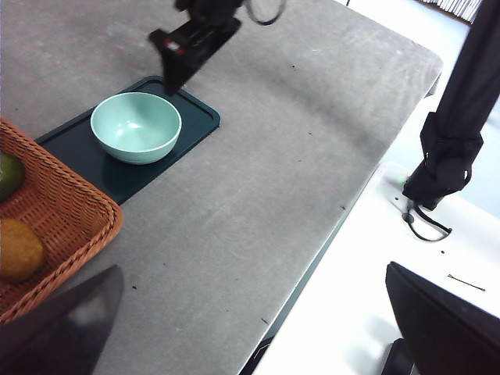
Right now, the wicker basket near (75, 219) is 15.4 in from the gripper tips.
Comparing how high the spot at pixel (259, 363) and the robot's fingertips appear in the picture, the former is lower.
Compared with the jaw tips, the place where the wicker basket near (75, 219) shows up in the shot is higher.
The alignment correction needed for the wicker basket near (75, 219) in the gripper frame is 8.9 in to the left and 4.7 in down.
